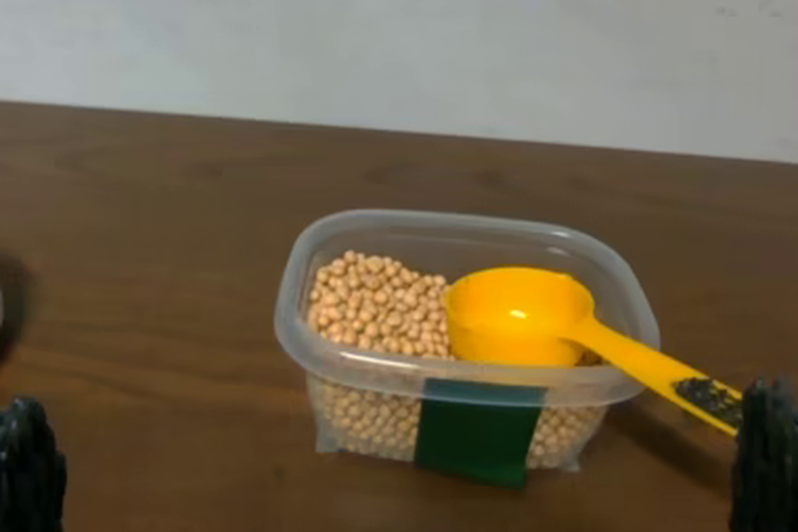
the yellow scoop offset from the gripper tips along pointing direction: 18.2 cm.
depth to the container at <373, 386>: 25.7 cm.
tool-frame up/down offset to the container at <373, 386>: Down 9.2 cm.
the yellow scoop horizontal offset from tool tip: Right 6.0 cm.
